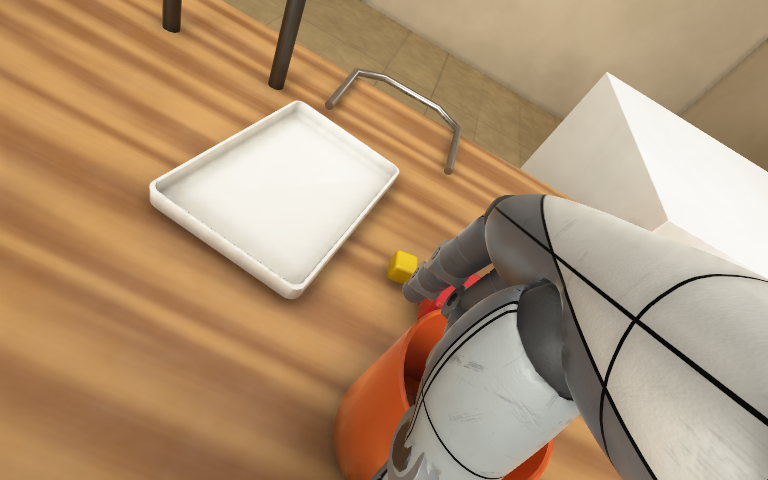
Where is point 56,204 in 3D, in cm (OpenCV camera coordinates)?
(-24.6, -2.7, 29.6)

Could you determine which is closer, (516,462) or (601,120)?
(516,462)

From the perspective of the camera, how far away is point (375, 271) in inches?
15.15

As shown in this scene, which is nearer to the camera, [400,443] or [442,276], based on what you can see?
[400,443]

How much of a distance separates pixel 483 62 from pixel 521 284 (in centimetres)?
330.2

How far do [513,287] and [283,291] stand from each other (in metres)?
0.25

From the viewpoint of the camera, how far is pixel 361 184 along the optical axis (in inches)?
17.66

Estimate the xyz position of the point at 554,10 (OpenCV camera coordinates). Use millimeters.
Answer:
(1159, -1561, 2683)

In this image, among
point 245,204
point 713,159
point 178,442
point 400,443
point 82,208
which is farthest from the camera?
point 713,159

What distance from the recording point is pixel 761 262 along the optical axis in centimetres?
63.4

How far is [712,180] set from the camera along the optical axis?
0.80 meters

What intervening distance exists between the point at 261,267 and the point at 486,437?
256 millimetres

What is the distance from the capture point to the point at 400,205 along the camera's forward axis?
461 millimetres

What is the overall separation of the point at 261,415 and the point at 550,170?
38.35 inches

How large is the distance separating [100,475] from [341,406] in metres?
0.14

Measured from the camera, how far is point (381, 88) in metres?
2.26

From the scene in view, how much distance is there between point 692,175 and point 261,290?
0.84 metres

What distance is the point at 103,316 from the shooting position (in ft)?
0.87

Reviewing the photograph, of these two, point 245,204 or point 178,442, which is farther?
point 245,204

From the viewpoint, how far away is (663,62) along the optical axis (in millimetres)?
2730

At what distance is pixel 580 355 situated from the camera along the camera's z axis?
0.07m

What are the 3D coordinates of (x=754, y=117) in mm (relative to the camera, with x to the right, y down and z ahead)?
(2174, -719, 2315)

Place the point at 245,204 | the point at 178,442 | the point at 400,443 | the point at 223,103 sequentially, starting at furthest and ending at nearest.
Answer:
the point at 223,103 → the point at 245,204 → the point at 178,442 → the point at 400,443
